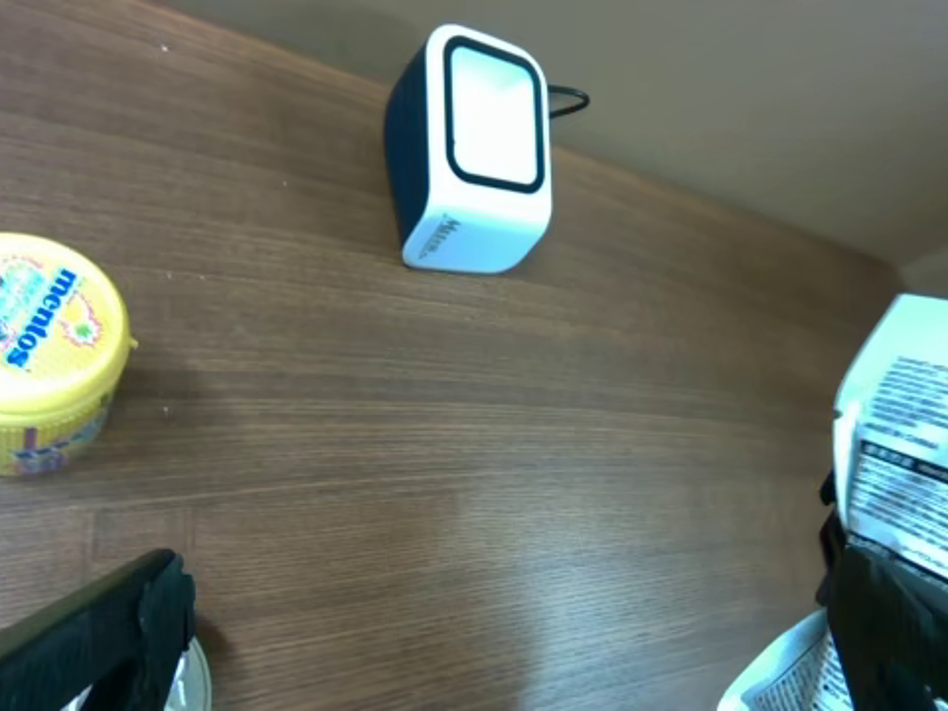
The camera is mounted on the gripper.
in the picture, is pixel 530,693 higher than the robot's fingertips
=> no
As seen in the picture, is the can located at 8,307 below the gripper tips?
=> no
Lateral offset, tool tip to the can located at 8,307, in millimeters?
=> 140 to the left
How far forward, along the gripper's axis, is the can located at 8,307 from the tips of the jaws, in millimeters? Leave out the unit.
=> 94
